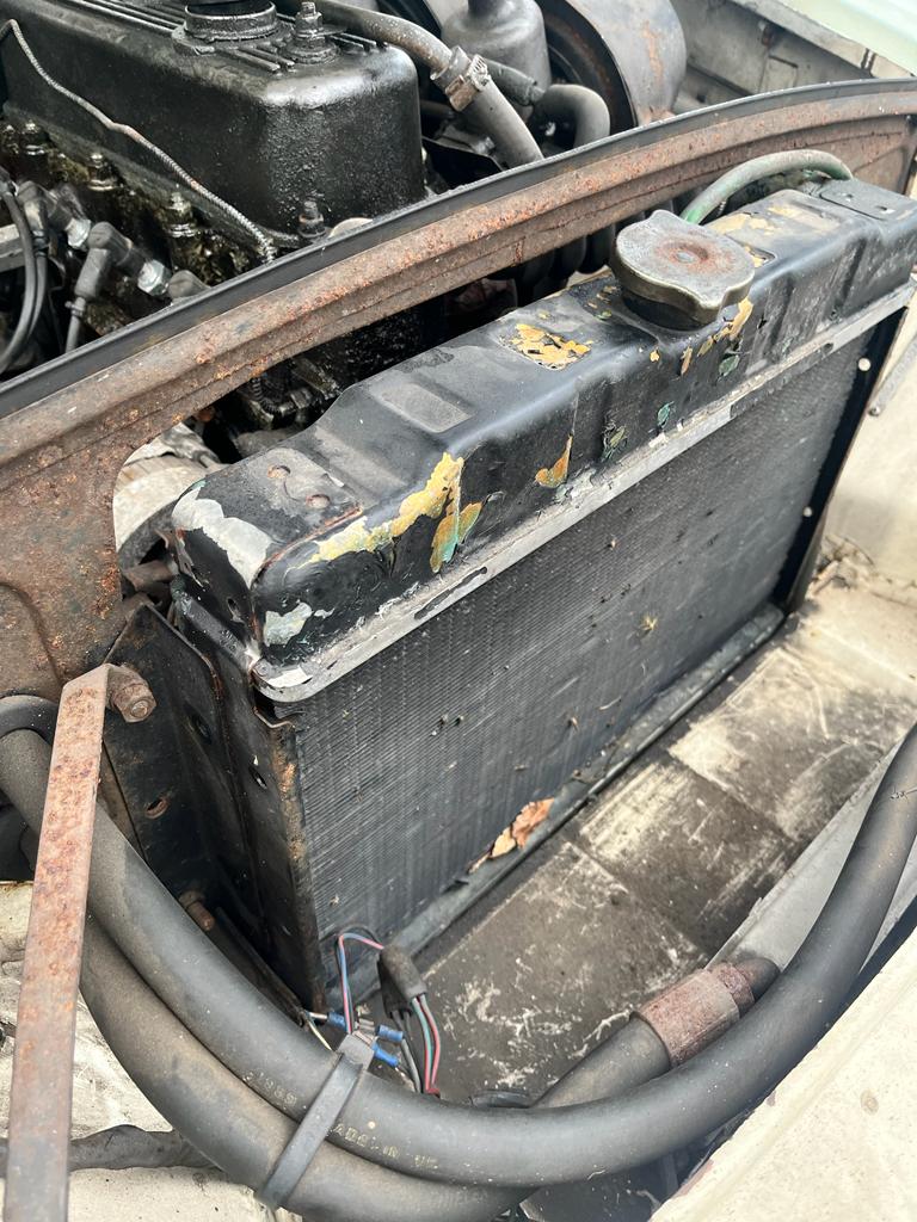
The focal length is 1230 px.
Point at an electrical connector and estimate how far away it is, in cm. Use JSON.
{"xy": [399, 979], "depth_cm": 60.3}
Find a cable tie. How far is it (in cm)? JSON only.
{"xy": [317, 1122], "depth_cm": 47.0}
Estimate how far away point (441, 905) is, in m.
0.692
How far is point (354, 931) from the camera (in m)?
0.620
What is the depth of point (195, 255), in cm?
62.1
